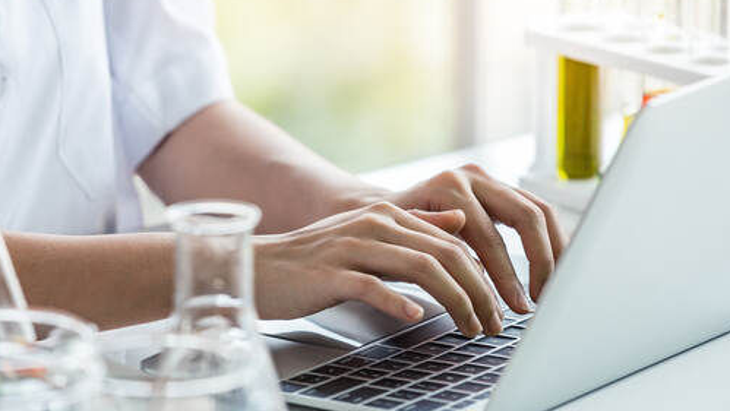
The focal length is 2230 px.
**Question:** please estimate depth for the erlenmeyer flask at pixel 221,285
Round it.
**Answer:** 108 cm

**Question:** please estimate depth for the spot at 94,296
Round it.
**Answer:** 153 cm

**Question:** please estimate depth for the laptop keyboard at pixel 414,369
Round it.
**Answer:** 143 cm

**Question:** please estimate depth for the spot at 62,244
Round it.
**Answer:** 155 cm

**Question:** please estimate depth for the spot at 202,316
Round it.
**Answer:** 109 cm

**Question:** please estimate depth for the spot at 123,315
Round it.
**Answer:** 153 cm

